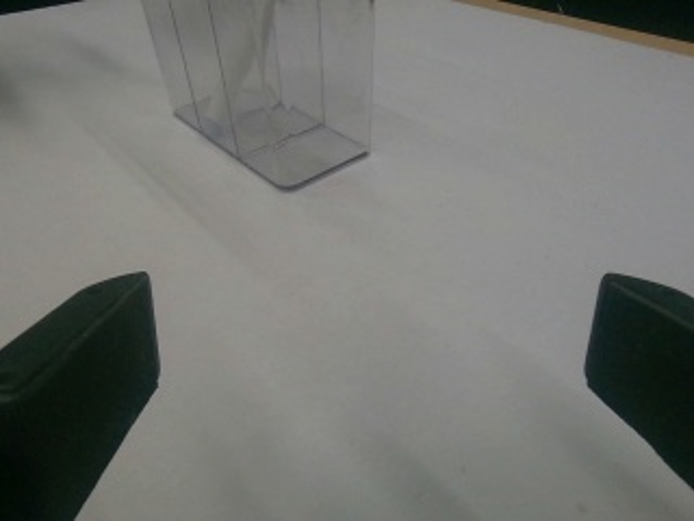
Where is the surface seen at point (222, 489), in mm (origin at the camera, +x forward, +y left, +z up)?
(125, 34, -62)

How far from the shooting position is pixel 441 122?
0.931ft

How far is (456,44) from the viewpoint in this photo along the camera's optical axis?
38.5cm

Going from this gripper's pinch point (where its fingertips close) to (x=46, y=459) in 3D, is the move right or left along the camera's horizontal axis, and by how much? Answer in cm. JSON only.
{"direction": "left", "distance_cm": 3.9}

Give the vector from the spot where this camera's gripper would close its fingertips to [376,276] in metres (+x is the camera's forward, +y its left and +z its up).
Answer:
(0.073, -0.009, 0.000)

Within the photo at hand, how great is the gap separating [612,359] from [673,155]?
224 millimetres

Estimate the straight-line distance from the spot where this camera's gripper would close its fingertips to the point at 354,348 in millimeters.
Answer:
53

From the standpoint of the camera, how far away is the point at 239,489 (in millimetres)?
125

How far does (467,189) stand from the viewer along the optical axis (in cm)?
23.1

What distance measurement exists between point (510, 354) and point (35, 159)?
0.864 feet

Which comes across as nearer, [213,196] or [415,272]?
[415,272]

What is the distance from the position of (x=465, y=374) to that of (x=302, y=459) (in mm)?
58

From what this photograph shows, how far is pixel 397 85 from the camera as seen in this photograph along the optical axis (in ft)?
1.06

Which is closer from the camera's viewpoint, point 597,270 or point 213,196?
point 597,270

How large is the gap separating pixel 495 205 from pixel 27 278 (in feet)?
0.67

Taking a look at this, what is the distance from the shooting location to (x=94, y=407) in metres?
0.07

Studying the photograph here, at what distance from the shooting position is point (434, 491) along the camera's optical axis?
12.6 cm

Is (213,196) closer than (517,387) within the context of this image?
No

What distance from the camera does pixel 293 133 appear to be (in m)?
0.22

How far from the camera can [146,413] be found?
141 mm

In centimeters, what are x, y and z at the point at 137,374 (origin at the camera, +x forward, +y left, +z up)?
(7.6, 3.5, -1.9)

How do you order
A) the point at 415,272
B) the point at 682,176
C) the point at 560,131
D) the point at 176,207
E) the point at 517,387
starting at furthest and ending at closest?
1. the point at 560,131
2. the point at 682,176
3. the point at 176,207
4. the point at 415,272
5. the point at 517,387

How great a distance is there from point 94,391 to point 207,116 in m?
0.22

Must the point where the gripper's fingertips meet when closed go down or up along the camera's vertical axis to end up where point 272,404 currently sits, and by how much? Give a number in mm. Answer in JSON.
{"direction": "down", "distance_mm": 38}

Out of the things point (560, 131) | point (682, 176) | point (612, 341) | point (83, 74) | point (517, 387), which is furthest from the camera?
point (83, 74)

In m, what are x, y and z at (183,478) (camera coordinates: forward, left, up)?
(0.127, 0.045, -0.060)

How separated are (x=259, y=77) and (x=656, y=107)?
0.810 ft
